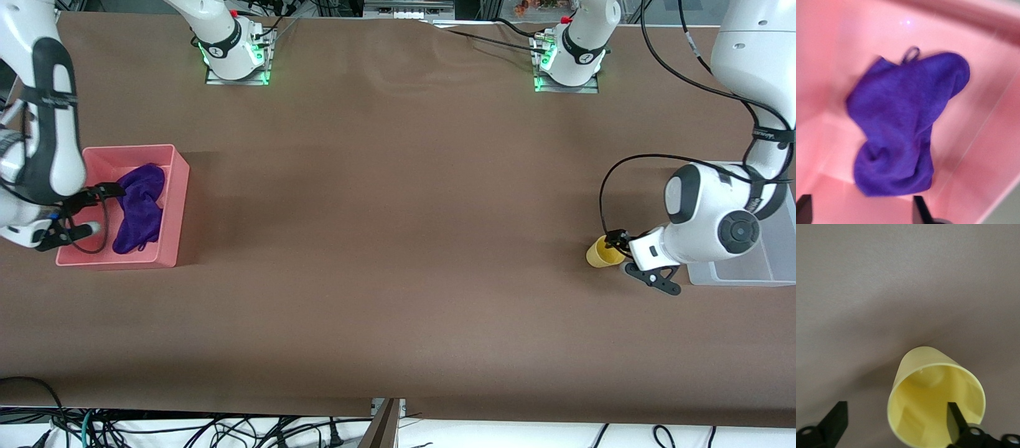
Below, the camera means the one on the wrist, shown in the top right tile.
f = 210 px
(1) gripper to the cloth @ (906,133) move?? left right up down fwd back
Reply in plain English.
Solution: 4.8 cm right, 4.1 cm up and 10.4 cm forward, relative to the hand.
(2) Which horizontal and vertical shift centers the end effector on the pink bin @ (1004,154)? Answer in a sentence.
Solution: Go 15.2 cm right and 2.3 cm up.
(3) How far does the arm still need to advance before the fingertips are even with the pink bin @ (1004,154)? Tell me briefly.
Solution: About 6.5 cm.
